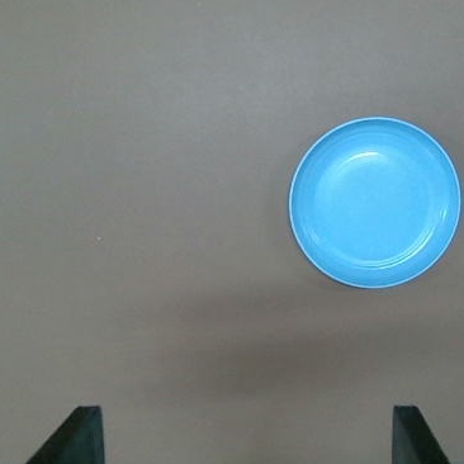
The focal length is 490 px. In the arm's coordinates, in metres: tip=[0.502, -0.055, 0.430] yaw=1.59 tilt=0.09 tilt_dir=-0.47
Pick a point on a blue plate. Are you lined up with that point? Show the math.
Blue plate: pixel (373, 203)
Where the gripper would land: (286, 223)
Offset right in the picture ≈ 0.103 m
Offset up in the picture ≈ 0.023 m
Picture right, in the arm's axes = (cos(yaw), sin(yaw)) = (cos(1.59), sin(1.59)) = (-0.019, 1.000)
Picture up, in the arm's axes = (-sin(yaw), cos(yaw)) = (-1.000, -0.019)
Move = offset right · picture right + offset up · picture up = 0.103 · (-0.019, 1.000) + 0.023 · (-1.000, -0.019) = (-0.025, 0.103) m
Target = tip + move = (0.502, -0.055) + (-0.025, 0.103) = (0.477, 0.048) m
Distance to move = √((-0.025)² + 0.103²) = 0.106 m
Lined up (within 0.02 m)? 0.106 ≥ 0.02, so no
